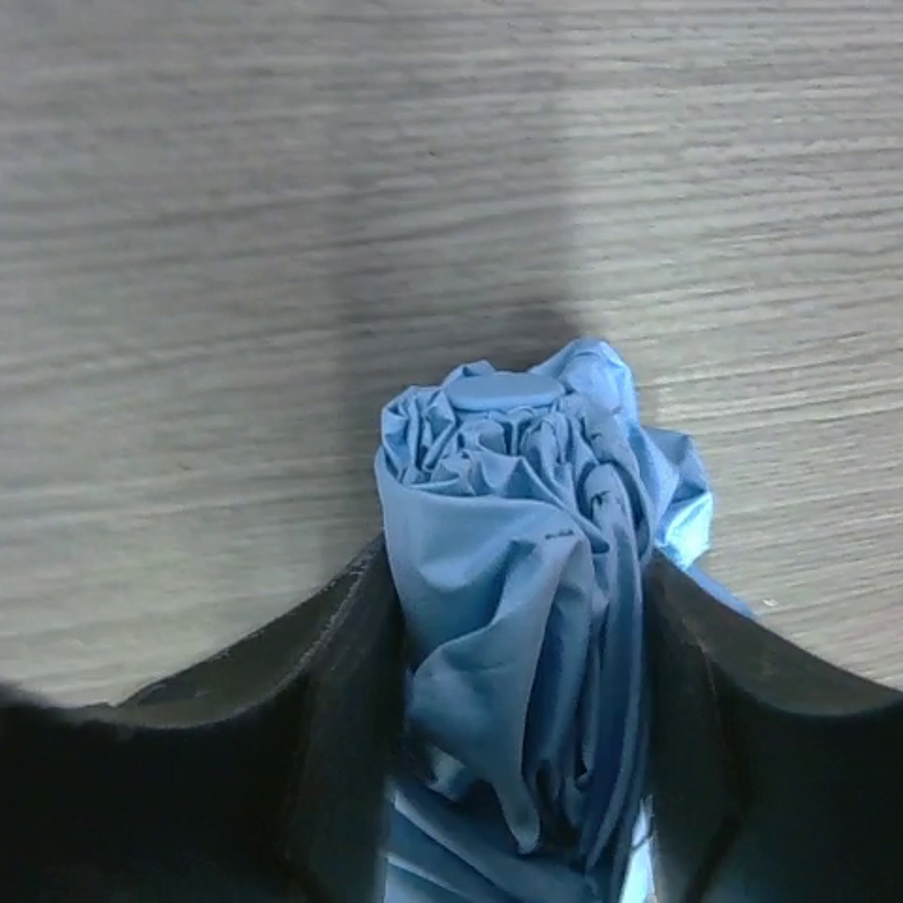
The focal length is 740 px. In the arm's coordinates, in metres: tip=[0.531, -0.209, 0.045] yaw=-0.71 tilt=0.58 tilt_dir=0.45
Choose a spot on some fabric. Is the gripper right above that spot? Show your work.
Fabric: pixel (531, 499)
Spot straight below the gripper: (520, 546)
Error right in the image ~ -0.005 m
Error up in the image ~ 0.021 m
Image right, in the arm's axes = (cos(yaw), sin(yaw)) = (cos(-0.71), sin(-0.71)) = (0.758, -0.652)
Image up, in the arm's axes = (-sin(yaw), cos(yaw)) = (0.652, 0.758)
Move = error right * image right + error up * image up = -0.005 * (0.758, -0.652) + 0.021 * (0.652, 0.758) = (0.010, 0.019) m
New position = tip + move = (0.531, -0.209) + (0.010, 0.019) = (0.541, -0.190) m
Distance to move = sqrt(0.010**2 + 0.019**2) = 0.021 m
Lined up (within 0.02 m)? 0.021 >= 0.02, so no
